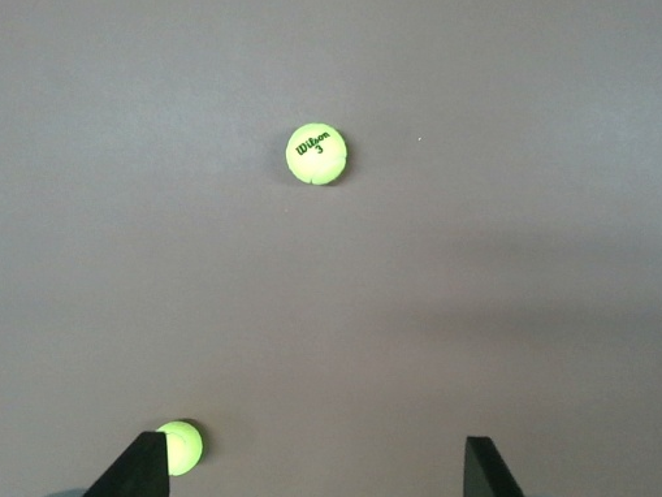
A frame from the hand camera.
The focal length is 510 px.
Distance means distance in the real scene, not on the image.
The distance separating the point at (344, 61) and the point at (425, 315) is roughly 32 centimetres.
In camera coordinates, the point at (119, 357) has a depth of 68 centimetres.
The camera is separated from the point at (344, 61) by 60 centimetres.
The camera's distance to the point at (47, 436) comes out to 70 centimetres.
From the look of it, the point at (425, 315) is 64 centimetres from the camera.
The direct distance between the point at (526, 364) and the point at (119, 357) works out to 54 centimetres.
